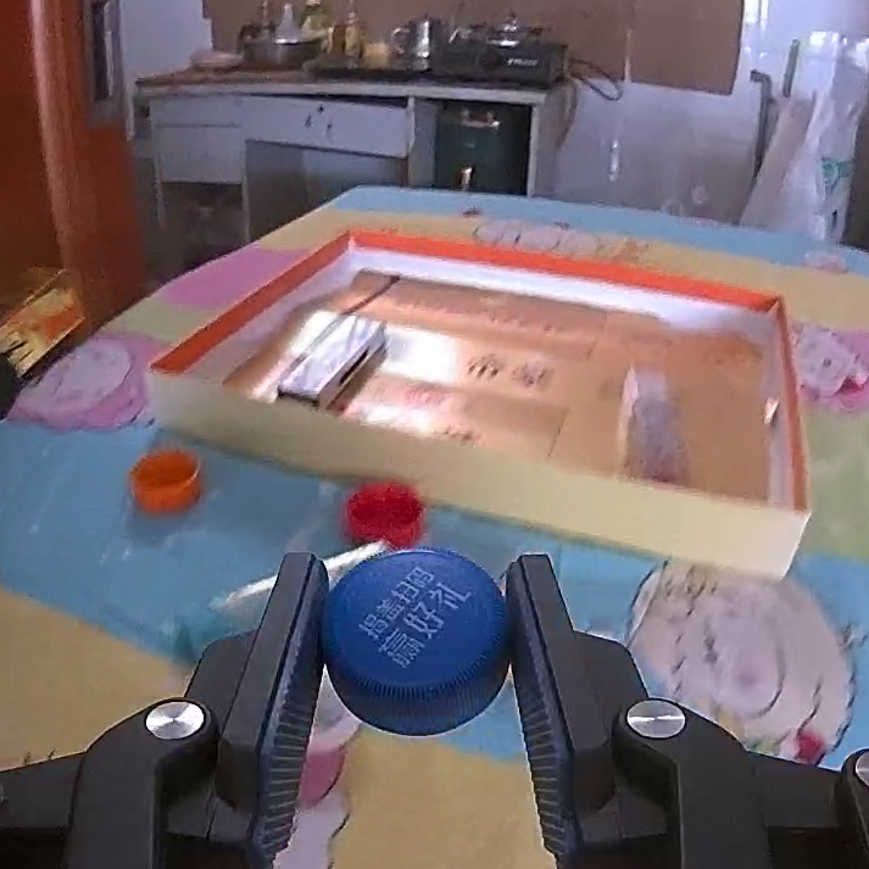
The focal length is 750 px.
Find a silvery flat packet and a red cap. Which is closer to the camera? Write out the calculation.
Silvery flat packet: pixel (332, 358), depth: about 39.2 cm
Red cap: pixel (384, 511), depth: about 29.5 cm
Comparison: 29.5 < 39.2
Answer: red cap
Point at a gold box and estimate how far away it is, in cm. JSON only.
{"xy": [27, 310], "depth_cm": 19.0}
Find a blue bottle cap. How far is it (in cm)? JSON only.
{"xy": [414, 639], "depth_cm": 10.5}
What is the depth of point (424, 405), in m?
0.37
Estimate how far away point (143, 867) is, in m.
0.05
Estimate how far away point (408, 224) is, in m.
0.65
